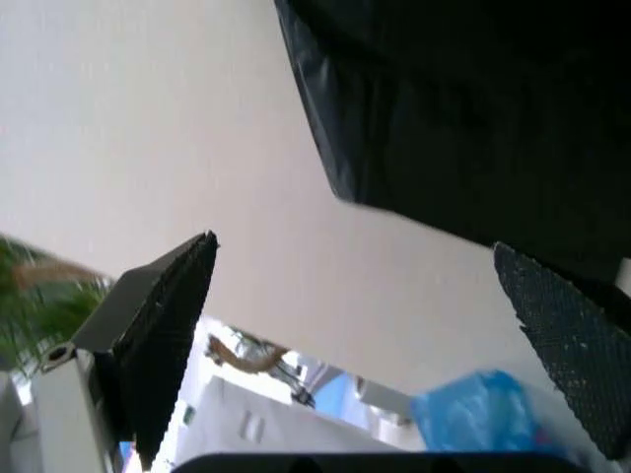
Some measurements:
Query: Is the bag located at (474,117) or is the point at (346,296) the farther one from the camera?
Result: The point at (346,296).
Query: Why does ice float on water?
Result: Ice floats because it is less dense than liquid water.
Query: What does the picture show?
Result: A tilted, blurry view past two dark gripper fingers shows a shiny black sheet or bag against a pale surface, with green leaves and a crumpled blue plastic item near the bottom.
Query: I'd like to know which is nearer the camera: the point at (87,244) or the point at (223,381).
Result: The point at (87,244).
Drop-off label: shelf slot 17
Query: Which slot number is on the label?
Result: Slot 17
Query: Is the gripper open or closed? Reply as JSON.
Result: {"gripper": "open"}
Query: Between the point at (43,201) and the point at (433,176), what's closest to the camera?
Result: The point at (433,176).
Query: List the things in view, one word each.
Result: gripper, plastic, wall, plant
